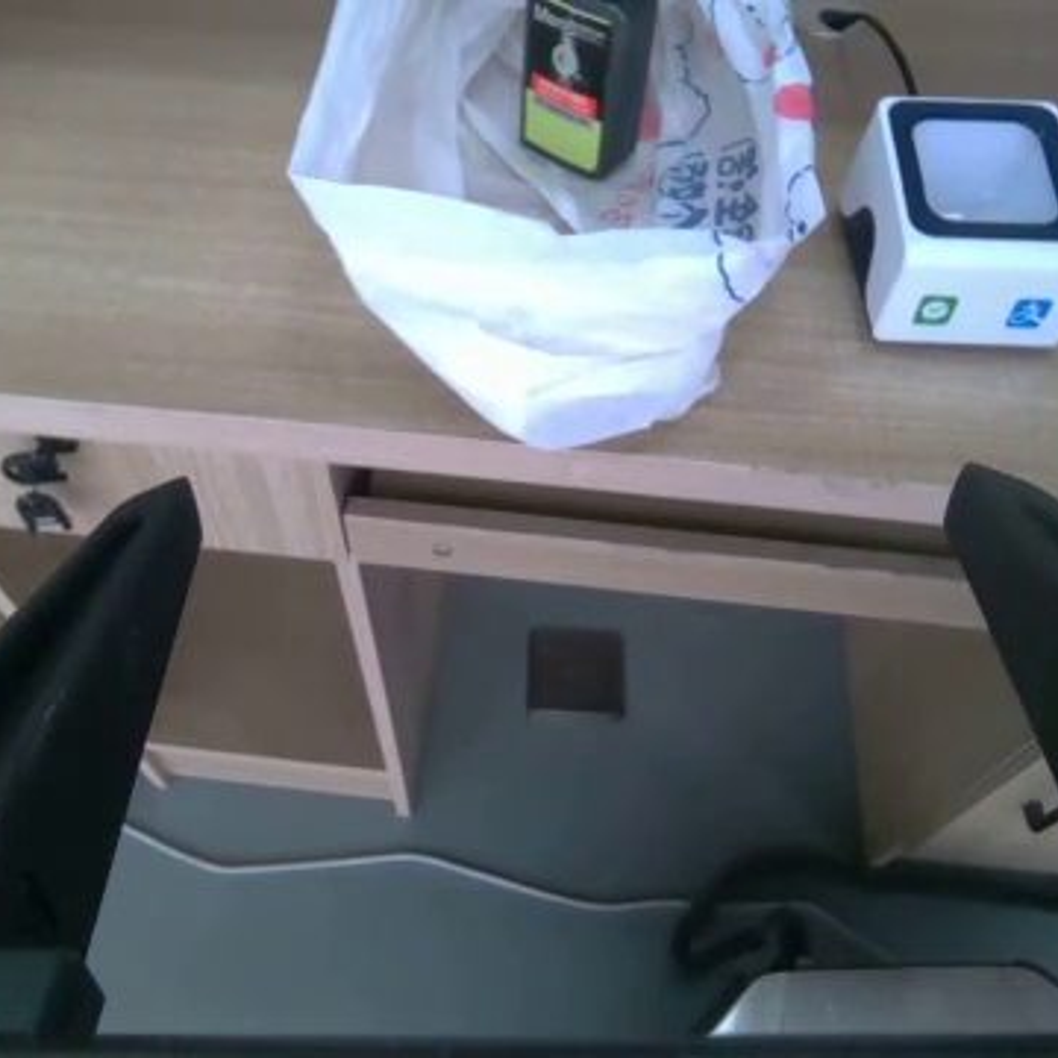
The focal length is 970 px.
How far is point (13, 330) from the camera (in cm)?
47.7
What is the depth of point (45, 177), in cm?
54.3
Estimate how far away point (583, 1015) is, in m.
0.97
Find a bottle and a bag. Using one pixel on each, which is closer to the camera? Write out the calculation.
Bottle: pixel (568, 136), depth ≈ 53.2 cm
Bag: pixel (553, 280), depth ≈ 40.5 cm
Comparison: 40.5 < 53.2
Answer: bag
